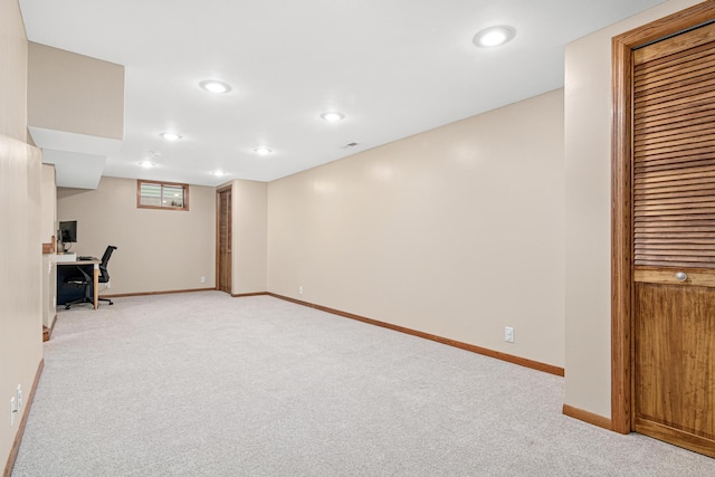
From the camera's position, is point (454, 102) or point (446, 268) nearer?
point (454, 102)

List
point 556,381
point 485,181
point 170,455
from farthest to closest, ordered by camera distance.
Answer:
point 485,181 > point 556,381 > point 170,455

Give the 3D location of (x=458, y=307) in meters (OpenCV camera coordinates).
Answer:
(1.05, 0.72, 3.99)

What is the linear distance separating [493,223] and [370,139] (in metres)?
1.89

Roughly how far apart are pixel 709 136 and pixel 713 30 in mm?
536

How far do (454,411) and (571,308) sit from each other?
100 cm

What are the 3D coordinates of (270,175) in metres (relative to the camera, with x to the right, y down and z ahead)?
(-1.65, -1.19, 7.30)

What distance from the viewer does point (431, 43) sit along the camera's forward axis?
8.11 feet

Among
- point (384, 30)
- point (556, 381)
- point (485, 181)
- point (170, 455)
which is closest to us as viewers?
point (170, 455)

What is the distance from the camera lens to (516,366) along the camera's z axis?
3385mm

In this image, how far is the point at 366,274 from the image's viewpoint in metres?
5.29

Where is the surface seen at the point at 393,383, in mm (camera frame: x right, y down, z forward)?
(280, 1121, 2963)

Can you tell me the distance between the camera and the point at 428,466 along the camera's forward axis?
187 cm

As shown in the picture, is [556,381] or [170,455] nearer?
[170,455]

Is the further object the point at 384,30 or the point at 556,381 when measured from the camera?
the point at 556,381

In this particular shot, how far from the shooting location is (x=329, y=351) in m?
3.85

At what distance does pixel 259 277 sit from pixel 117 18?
605cm

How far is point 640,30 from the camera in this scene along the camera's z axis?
7.05 ft

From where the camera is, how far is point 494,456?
1.96 metres

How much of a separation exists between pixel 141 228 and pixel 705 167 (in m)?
8.41

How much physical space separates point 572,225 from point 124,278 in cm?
786

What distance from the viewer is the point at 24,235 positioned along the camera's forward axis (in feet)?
7.25

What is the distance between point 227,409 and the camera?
250 centimetres
